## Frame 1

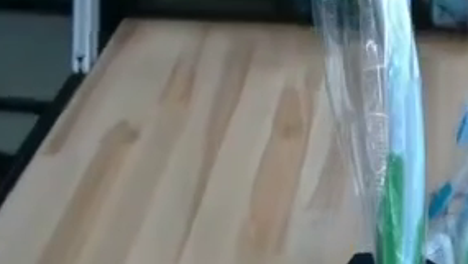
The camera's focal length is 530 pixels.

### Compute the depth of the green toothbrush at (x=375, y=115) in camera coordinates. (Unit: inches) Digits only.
3.9

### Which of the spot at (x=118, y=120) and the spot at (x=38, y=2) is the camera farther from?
spot at (x=38, y=2)

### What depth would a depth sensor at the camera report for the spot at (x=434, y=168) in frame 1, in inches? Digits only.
19.4

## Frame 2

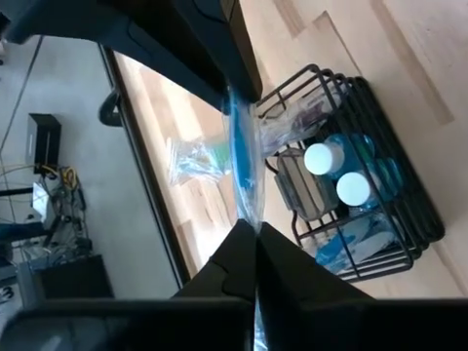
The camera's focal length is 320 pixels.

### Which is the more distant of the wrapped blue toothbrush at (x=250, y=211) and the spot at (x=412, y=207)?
spot at (x=412, y=207)

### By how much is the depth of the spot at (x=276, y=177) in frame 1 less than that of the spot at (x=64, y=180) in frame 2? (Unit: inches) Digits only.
86.7

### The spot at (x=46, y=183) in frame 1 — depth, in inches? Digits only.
22.1

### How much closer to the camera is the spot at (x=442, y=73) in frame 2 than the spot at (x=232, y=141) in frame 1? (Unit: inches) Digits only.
11.3

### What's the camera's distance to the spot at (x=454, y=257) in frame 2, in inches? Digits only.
11.2

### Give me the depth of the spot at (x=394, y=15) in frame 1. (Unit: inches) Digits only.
4.0

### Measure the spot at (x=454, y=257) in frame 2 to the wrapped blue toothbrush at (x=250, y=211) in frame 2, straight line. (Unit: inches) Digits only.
10.6

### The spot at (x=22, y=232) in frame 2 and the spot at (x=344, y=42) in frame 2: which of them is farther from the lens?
spot at (x=22, y=232) in frame 2

